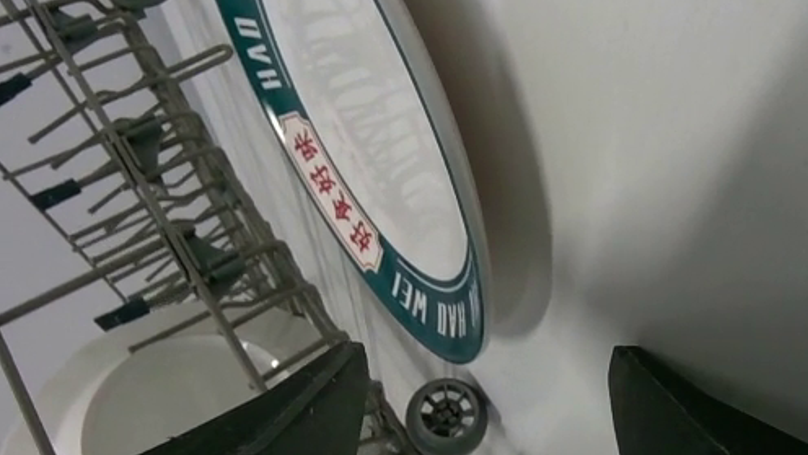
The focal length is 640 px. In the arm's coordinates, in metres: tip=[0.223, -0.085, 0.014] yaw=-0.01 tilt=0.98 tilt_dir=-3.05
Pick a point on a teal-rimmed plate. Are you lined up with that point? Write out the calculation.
Teal-rimmed plate: pixel (352, 114)
Spot straight below the gripper: (571, 308)
Gap right in the image ~ -0.111 m
Gap up in the image ~ -0.014 m (measured in the arm's xy plane; from this camera angle, the point appears above the landing spot)
Image right, in the arm's axes = (cos(yaw), sin(yaw)) = (cos(-0.01), sin(-0.01)) = (1.000, -0.010)
Image up, in the arm's axes = (-sin(yaw), cos(yaw)) = (0.010, 1.000)
Move = gap right * image right + gap up * image up = -0.111 * (1.000, -0.010) + (-0.014) * (0.010, 1.000) = (-0.111, -0.013) m
New position = tip + move = (0.223, -0.085) + (-0.111, -0.013) = (0.112, -0.098) m
Length of the move = sqrt((-0.111)**2 + (-0.013)**2) = 0.112 m
Lined up (within 0.02 m)? 0.112 >= 0.02, so no
